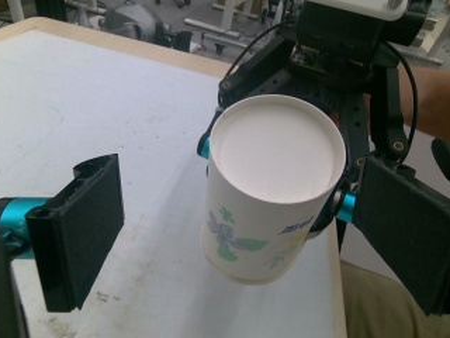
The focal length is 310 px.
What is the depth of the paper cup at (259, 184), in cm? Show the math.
True size: about 4.8 cm
Edge pixels: (209, 157), (317, 216)
Apparent size = sqrt((317 - 209)^2 + (216 - 157)^2) = 123 px
Distance from the camera = focal length * true size / apparent size = 310 * 4.8 / 123 = 12.1 cm
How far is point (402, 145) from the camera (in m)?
0.166
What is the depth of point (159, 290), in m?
0.218
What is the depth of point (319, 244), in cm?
27.5
